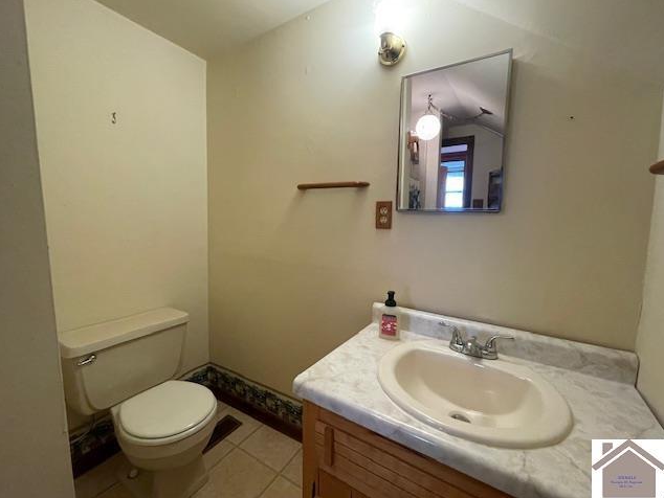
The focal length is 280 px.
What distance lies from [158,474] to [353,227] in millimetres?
1393

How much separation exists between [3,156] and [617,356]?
5.40 ft

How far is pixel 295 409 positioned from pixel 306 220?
1.08 metres

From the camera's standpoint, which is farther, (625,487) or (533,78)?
(533,78)

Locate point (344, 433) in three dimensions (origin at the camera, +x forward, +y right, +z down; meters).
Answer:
(0.73, 0.03, 0.49)

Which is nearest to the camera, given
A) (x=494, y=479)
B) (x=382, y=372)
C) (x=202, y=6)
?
(x=494, y=479)

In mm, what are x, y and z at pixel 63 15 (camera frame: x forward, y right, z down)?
(1192, -1162, -1013)

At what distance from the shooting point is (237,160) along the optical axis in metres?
1.66

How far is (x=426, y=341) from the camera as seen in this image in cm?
103

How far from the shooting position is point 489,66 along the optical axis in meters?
0.94

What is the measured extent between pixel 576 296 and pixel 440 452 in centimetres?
69

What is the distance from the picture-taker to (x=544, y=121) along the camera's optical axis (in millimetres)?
885

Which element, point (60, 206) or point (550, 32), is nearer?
point (550, 32)

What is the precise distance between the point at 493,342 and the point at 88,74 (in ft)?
6.71

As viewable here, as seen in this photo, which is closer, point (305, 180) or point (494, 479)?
point (494, 479)

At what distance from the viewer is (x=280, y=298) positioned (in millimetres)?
1570

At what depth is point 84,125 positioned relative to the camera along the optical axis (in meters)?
1.28

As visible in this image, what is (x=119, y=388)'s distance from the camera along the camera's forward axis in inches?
50.5

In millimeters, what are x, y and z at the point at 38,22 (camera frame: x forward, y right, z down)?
(1133, -1208, -932)

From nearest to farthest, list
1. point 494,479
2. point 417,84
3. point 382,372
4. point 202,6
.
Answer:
point 494,479, point 382,372, point 417,84, point 202,6

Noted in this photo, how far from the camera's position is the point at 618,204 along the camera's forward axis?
81 centimetres

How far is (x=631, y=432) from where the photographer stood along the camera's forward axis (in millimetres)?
616

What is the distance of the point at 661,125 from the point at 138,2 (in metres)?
2.04
